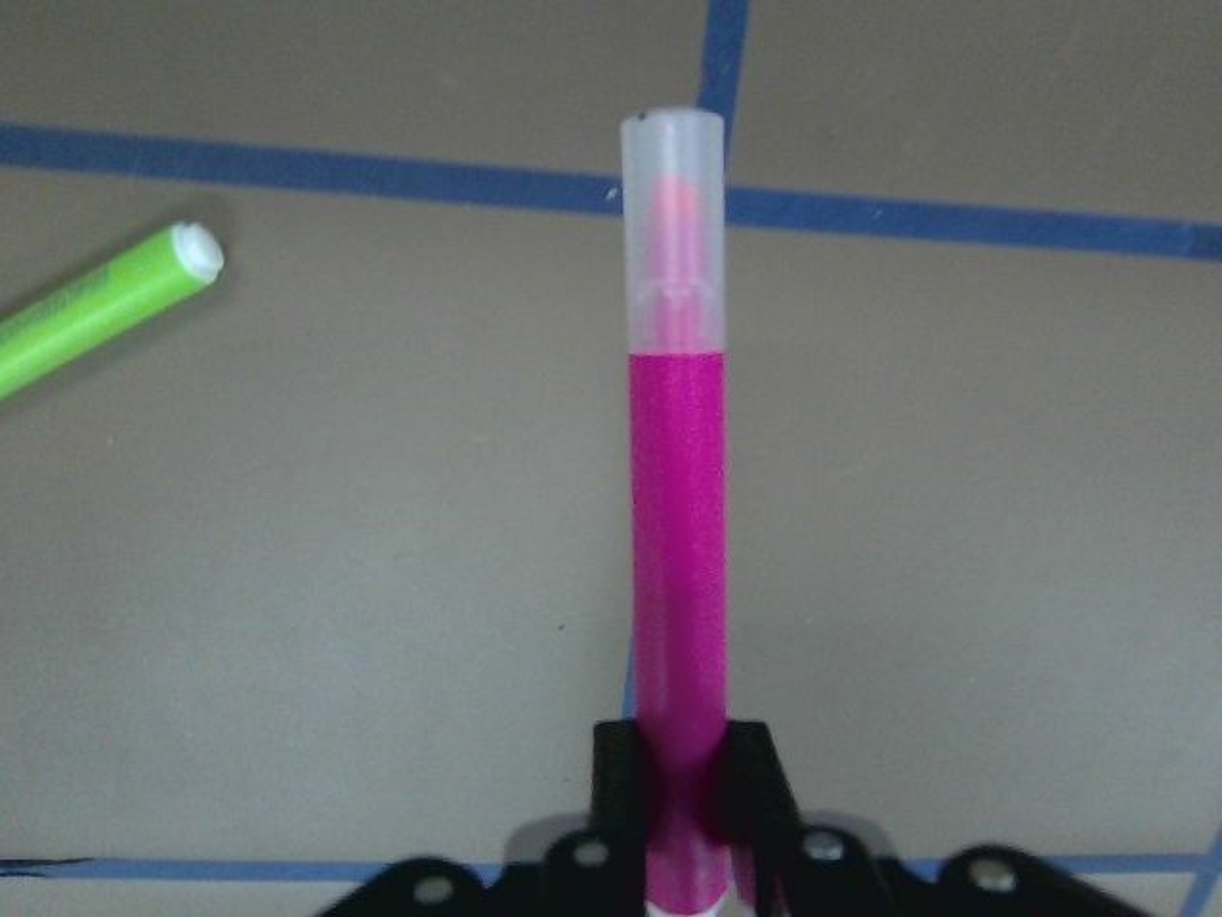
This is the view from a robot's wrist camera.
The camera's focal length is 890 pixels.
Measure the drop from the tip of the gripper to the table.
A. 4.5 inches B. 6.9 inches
A. 4.5 inches
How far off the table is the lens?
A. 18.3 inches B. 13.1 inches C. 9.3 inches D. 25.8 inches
C. 9.3 inches
